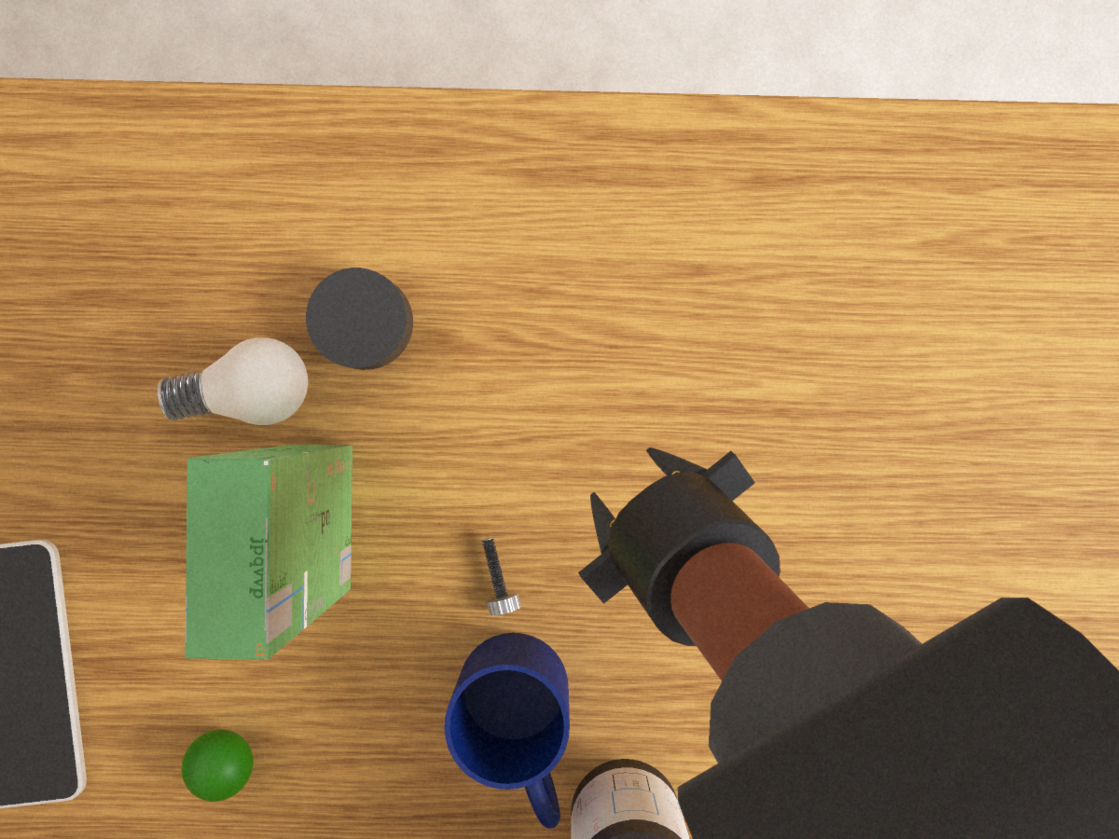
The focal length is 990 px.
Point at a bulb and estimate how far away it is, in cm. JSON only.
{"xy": [241, 385], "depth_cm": 54.9}
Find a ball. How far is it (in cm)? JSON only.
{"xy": [217, 765], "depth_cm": 56.3}
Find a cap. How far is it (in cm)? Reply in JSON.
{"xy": [359, 319], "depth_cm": 57.0}
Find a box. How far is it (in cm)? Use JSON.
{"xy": [265, 546], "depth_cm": 42.8}
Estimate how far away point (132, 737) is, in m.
0.601
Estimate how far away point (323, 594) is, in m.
0.529
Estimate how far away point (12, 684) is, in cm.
59.2
